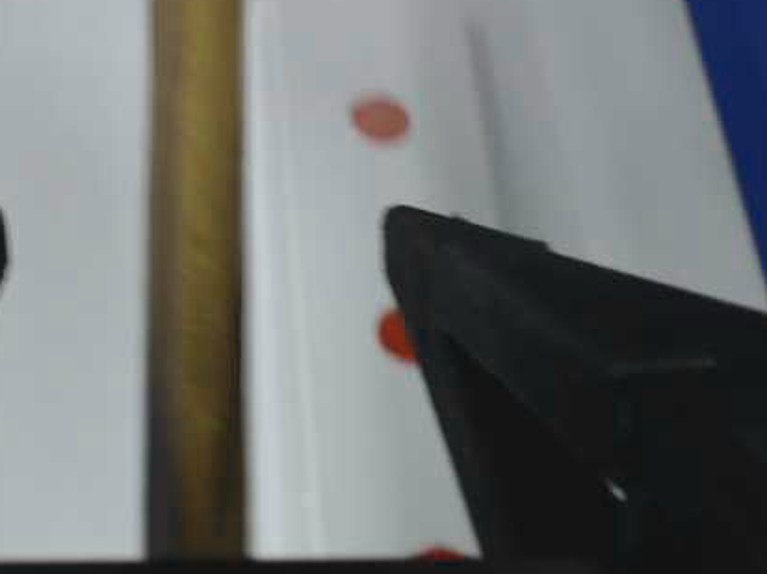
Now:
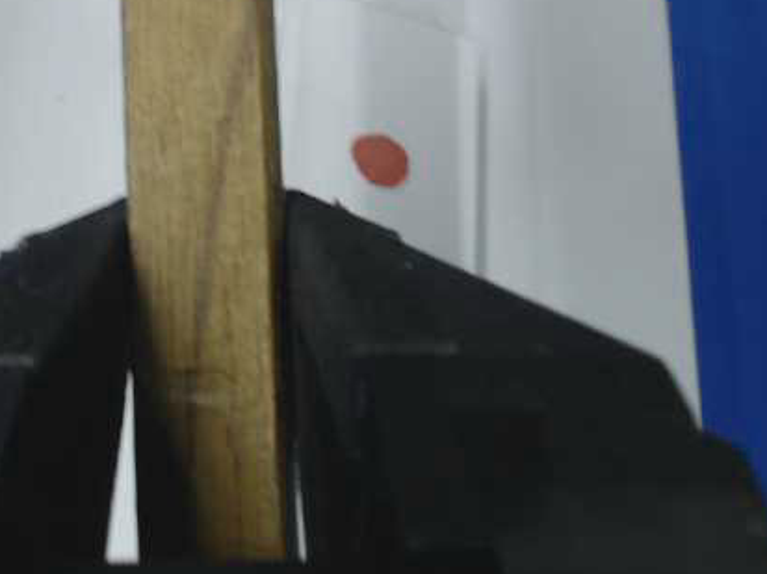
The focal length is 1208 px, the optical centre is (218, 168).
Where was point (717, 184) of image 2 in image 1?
[743, 70]
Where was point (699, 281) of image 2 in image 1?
[743, 167]
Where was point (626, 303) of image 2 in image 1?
[668, 206]
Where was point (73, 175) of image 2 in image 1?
[103, 215]
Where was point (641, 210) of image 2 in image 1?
[666, 114]
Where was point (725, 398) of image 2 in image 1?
out of view
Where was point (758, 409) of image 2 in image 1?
out of view
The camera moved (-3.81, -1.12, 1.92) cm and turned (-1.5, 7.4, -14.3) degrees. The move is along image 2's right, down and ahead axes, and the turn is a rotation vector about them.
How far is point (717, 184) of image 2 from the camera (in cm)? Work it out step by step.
Same point in image 1: (743, 70)
Lens distortion: small
With the camera's turn undone = (743, 70) rotated by (1.5, -7.4, 14.3) degrees = (580, 152)
Shift in x = 580 - 717 = -137 px
Pixels from centre = 580 - 218 = 362 px
Depth = (focal length · move right - pixels from centre · move ahead) / shift = (1208 · (-3.81) - 362 · 1.92) / (-137) = (-4602.48 - 695.04) / (-137) = -5297.52 / (-137) = 38.7 cm
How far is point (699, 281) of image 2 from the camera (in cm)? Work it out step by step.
Same point in image 1: (743, 167)
Lens distortion: small
With the camera's turn undone = (743, 167) rotated by (1.5, -7.4, 14.3) degrees = (556, 241)
Shift in x = 556 - 699 = -143 px
Pixels from centre = 556 - 218 = 338 px
Depth = (focal length · move right - pixels from centre · move ahead) / shift = (1208 · (-3.81) - 338 · 1.92) / (-143) = (-4602.48 - 648.96) / (-143) = -5251.44 / (-143) = 36.7 cm
